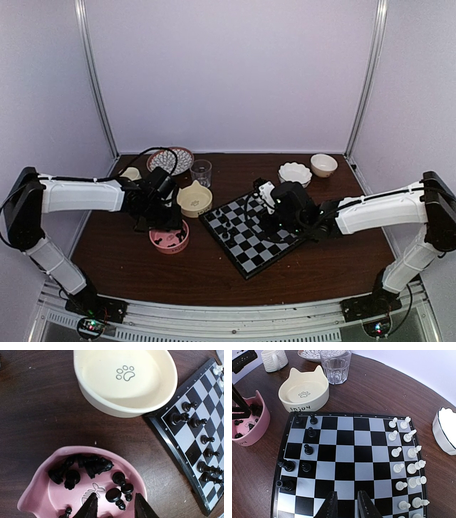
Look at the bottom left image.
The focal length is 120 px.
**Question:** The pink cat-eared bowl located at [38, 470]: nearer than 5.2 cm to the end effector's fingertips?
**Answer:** nope

